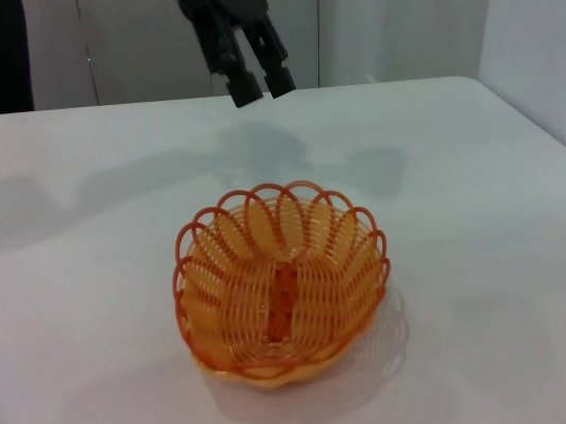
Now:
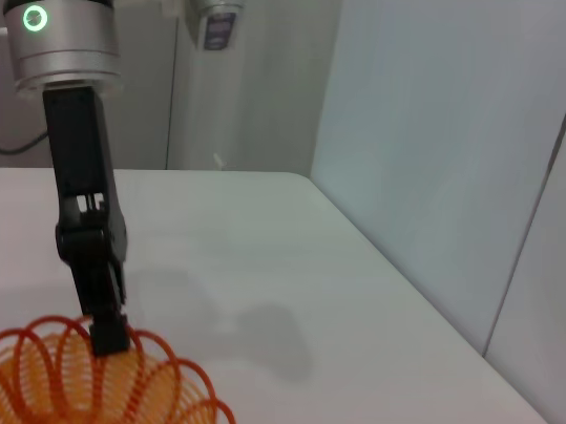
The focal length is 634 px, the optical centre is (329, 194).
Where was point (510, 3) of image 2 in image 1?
out of view
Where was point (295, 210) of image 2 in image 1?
[468, 113]
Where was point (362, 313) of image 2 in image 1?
[558, 214]
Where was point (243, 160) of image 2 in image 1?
[397, 75]
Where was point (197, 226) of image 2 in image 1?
[370, 137]
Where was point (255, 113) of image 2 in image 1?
[407, 24]
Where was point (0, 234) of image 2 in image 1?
[192, 157]
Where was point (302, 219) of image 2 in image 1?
[478, 122]
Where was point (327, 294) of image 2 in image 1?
[515, 196]
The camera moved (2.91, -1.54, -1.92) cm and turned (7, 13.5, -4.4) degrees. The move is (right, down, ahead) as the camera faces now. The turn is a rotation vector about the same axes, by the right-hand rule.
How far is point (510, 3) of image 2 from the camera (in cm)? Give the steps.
Same point in image 1: out of view, so can't triangulate
Depth by eye ≈ 57.6 cm
